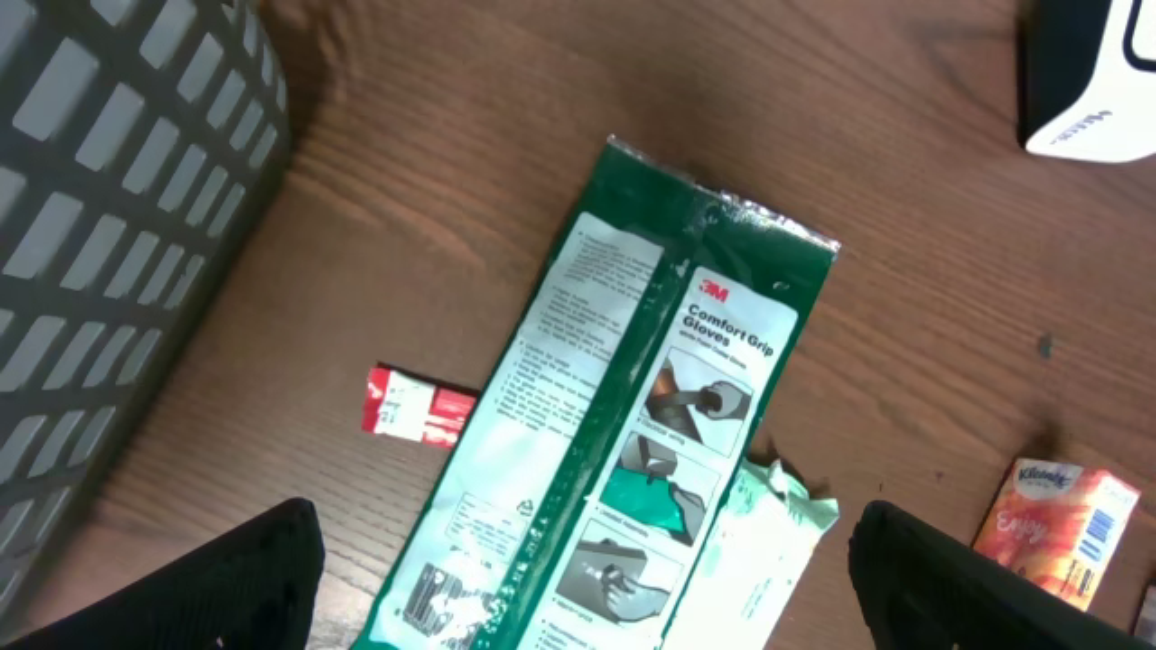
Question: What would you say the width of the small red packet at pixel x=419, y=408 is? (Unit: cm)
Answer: 3.1

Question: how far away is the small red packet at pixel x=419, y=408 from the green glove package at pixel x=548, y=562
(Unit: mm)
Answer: 100

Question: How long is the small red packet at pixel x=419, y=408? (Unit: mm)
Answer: 52

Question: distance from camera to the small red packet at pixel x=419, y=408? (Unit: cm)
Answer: 30.4

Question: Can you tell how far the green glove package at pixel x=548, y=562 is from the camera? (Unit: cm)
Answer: 28.3

